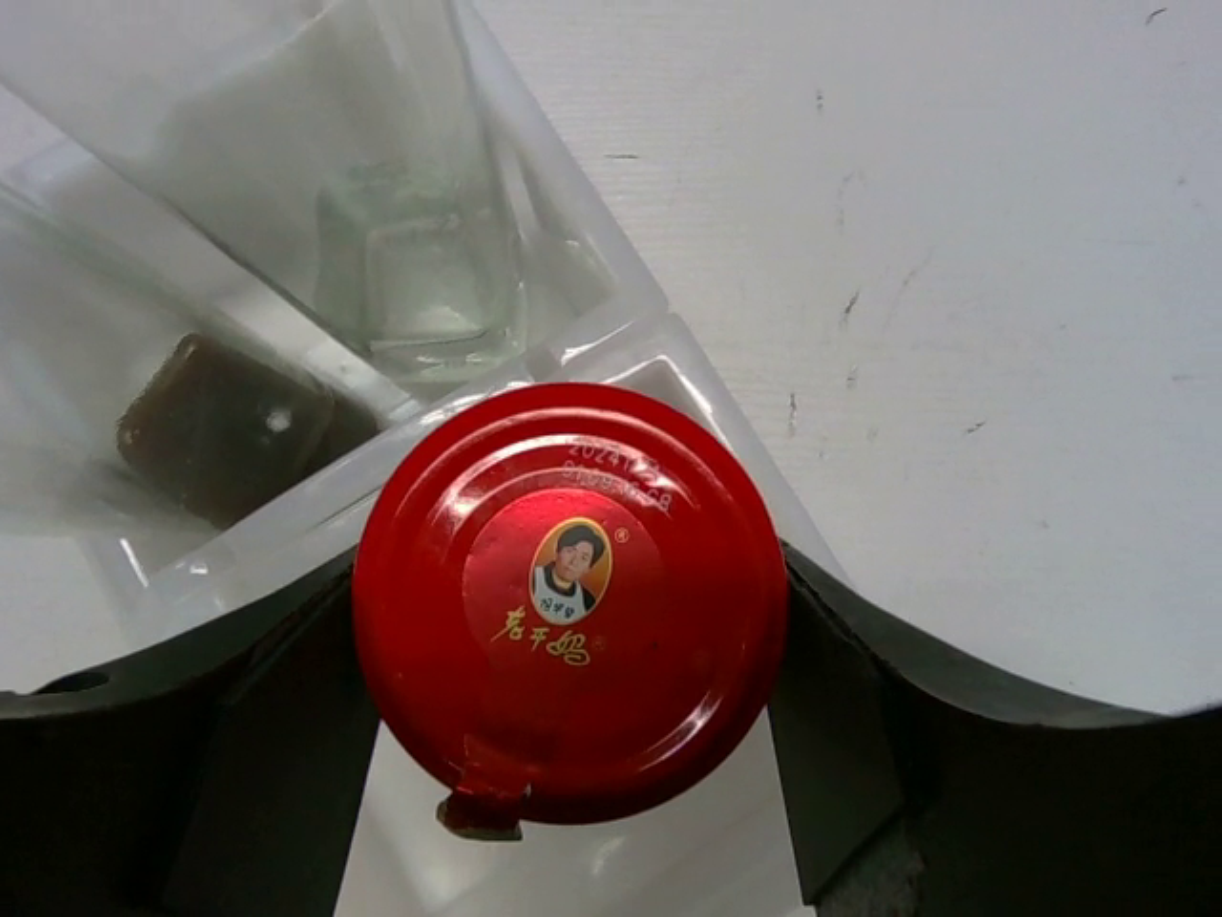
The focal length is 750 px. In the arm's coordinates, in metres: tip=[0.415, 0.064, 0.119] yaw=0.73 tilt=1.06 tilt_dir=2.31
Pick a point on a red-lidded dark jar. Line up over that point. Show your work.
Red-lidded dark jar: pixel (569, 602)
Going straight down, the gripper lands at: (580, 553)
Gap right in the image ≈ 0.001 m
Gap up in the image ≈ -0.009 m
Image right, in the arm's axes = (cos(yaw), sin(yaw)) = (cos(0.73), sin(0.73)) = (0.745, 0.667)
Image up, in the arm's axes = (-sin(yaw), cos(yaw)) = (-0.667, 0.745)
Move = gap right × image right + gap up × image up = 0.001 × (0.745, 0.667) + (-0.009) × (-0.667, 0.745) = (0.007, -0.006) m
New position = tip + move = (0.415, 0.064) + (0.007, -0.006) = (0.422, 0.058) m
Length of the move = √(0.007² + (-0.006)²) = 0.009 m
Lined up to begin with (within 0.02 m)? 0.009 < 0.02, so yes
